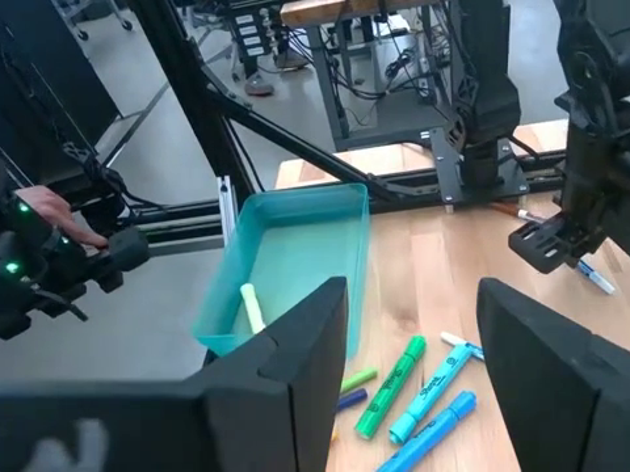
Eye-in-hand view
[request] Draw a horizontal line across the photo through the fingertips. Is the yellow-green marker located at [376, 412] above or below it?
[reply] Below
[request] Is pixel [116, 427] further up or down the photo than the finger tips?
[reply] Down
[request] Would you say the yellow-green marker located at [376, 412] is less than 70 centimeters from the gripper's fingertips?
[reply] Yes
